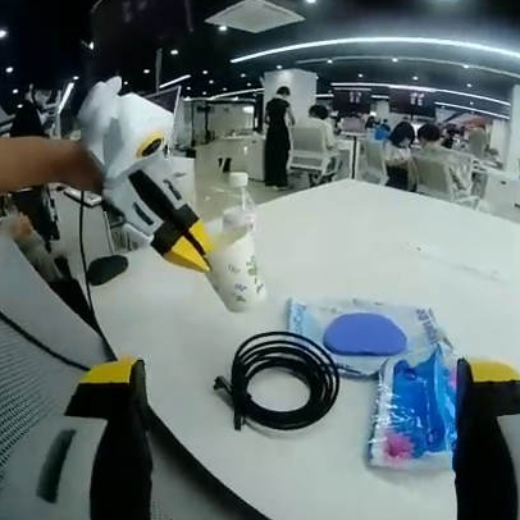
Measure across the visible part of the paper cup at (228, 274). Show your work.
Actual span ≈ 5.6 cm
Endpoints: (208, 280), (258, 266)
Span in the image = sqrt((258 - 208)^2 + (280 - 266)^2) = 52 px
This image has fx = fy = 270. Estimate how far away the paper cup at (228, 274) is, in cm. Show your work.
Depth = focal length * actual span / span in the image = 270 * 5.6 / 52 = 29.1 cm
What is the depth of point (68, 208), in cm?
126.8
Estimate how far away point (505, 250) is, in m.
0.612
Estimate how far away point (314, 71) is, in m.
5.214
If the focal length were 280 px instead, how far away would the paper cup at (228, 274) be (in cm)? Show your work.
Depth = focal length * actual span / span in the image = 280 * 5.6 / 52 = 30.2 cm
